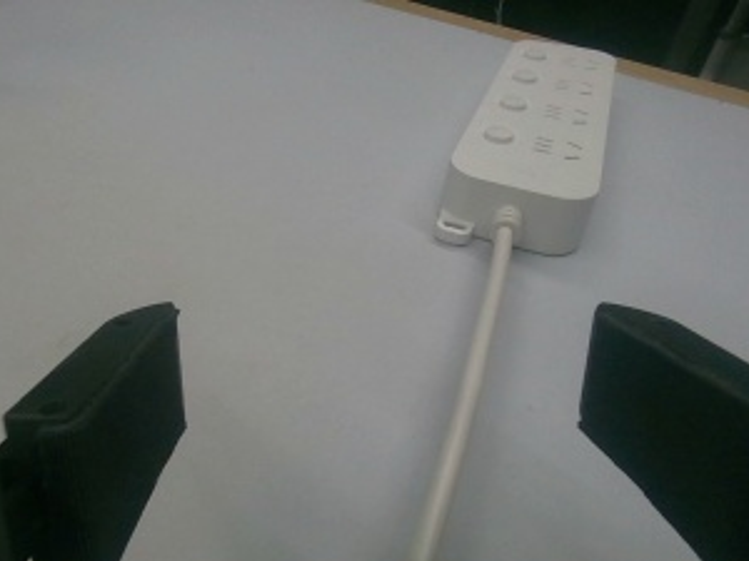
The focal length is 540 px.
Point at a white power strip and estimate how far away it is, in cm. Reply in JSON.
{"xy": [530, 153], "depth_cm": 25.5}
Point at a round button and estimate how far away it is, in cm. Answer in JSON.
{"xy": [495, 133], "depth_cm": 26.6}
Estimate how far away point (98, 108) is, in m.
0.353
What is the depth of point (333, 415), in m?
0.183
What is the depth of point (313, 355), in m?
0.202
